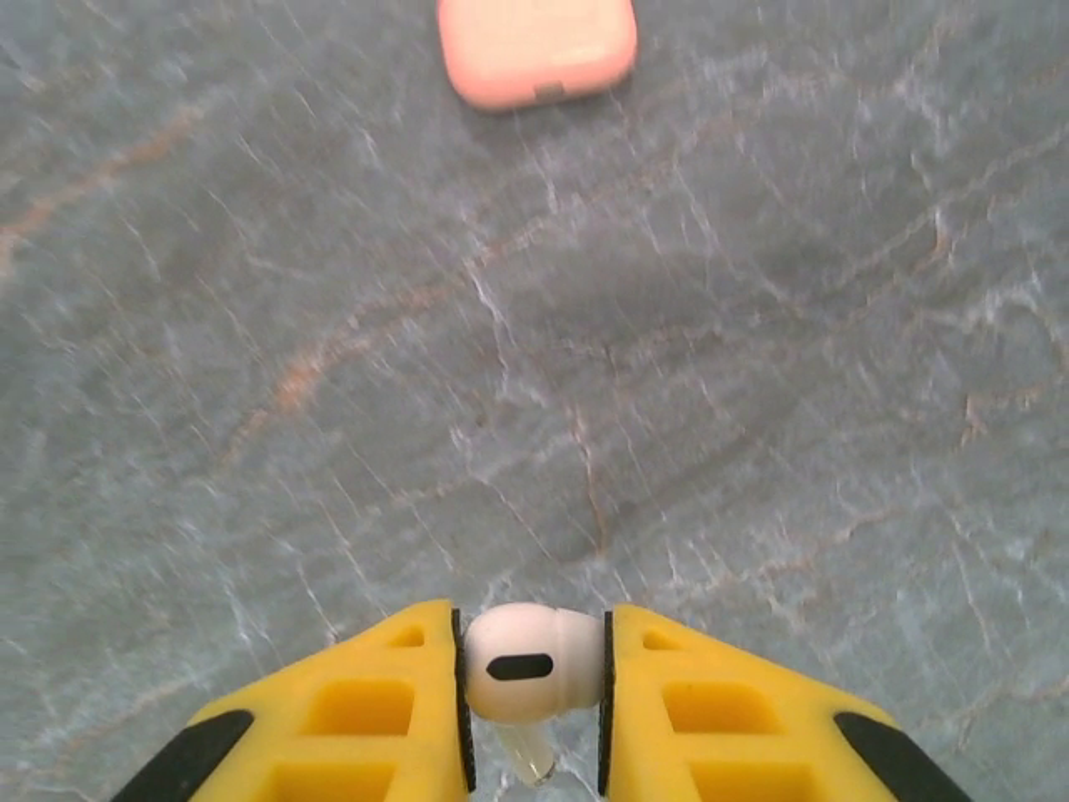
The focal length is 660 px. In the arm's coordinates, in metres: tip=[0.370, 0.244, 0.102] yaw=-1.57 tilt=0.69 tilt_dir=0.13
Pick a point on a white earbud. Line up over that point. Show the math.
White earbud: at (530, 657)
Spot straight below the gripper: (543, 641)
Gap right in the picture: about -0.001 m
Gap up in the picture: about -0.001 m
Picture right, in the arm's axes = (cos(yaw), sin(yaw)) = (cos(-1.57), sin(-1.57)) = (0.001, -1.000)
Picture up, in the arm's axes = (-sin(yaw), cos(yaw)) = (1.000, 0.001)
Move = gap right * picture right + gap up * picture up = -0.001 * (0.001, -1.000) + (-0.001) * (1.000, 0.001) = (-0.001, 0.001) m
New position = tip + move = (0.370, 0.244) + (-0.001, 0.001) = (0.369, 0.245) m
Length of the move = sqrt((-0.001)^2 + 0.001^2) = 0.001 m
Lined up already (within 0.02 m)? 0.001 < 0.02, so yes
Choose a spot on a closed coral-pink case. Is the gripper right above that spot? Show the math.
Closed coral-pink case: at (535, 47)
Spot straight below the gripper: (543, 641)
Gap right in the picture: about -0.010 m
Gap up in the picture: about 0.158 m
Picture right, in the arm's axes = (cos(yaw), sin(yaw)) = (cos(-1.57), sin(-1.57)) = (0.001, -1.000)
Picture up, in the arm's axes = (-sin(yaw), cos(yaw)) = (1.000, 0.001)
Move = gap right * picture right + gap up * picture up = -0.010 * (0.001, -1.000) + 0.158 * (1.000, 0.001) = (0.158, 0.010) m
New position = tip + move = (0.370, 0.244) + (0.158, 0.010) = (0.528, 0.254) m
Length of the move = sqrt(0.158^2 + 0.010^2) = 0.158 m
Lined up (within 0.02 m)? 0.158 >= 0.02, so no
